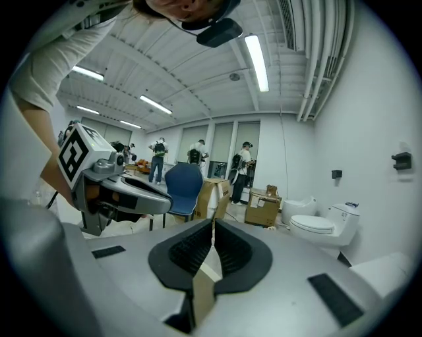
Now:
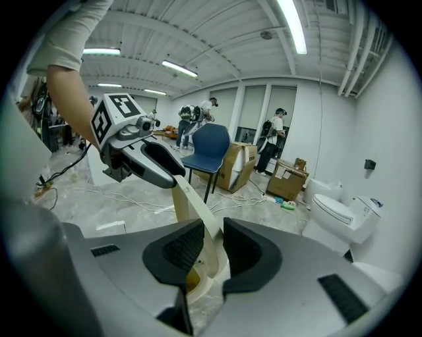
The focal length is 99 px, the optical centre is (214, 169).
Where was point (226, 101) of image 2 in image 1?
[198, 138]
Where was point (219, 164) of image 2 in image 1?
[193, 204]
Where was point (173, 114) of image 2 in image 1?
[146, 148]
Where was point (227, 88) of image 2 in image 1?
[198, 125]
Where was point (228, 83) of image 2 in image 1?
[200, 121]
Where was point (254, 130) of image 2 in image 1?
[225, 163]
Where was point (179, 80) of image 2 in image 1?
[155, 116]
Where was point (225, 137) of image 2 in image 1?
[198, 176]
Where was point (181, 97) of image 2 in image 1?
[155, 131]
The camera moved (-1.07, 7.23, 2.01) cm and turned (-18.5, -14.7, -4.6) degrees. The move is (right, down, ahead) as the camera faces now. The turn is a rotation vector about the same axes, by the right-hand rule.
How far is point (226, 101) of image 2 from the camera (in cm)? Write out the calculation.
In image 1: (198, 138)
Lens distortion: too large to triangulate
Depth ~ 347.1 cm
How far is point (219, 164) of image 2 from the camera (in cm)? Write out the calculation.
In image 1: (193, 204)
Lens distortion: small
With the camera's turn undone = (193, 204) rotated by (18.5, 14.7, 4.6) degrees = (218, 170)
Parallax in y = 170 - 164 = 6 px, too small to triangulate
Depth ~ 107.3 cm
